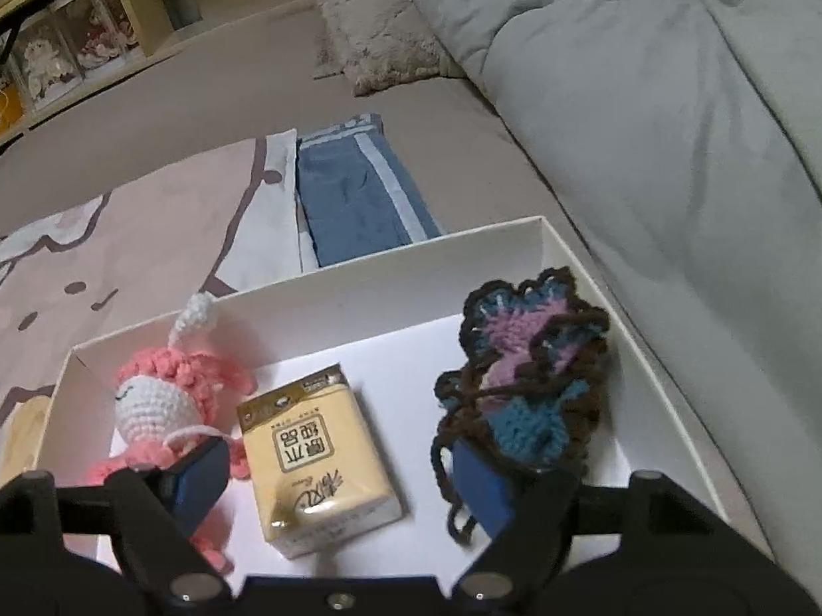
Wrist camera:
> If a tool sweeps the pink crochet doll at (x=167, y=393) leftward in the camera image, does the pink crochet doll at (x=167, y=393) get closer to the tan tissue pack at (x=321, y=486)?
no
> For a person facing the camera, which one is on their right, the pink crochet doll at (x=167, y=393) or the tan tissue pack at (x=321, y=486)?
the pink crochet doll
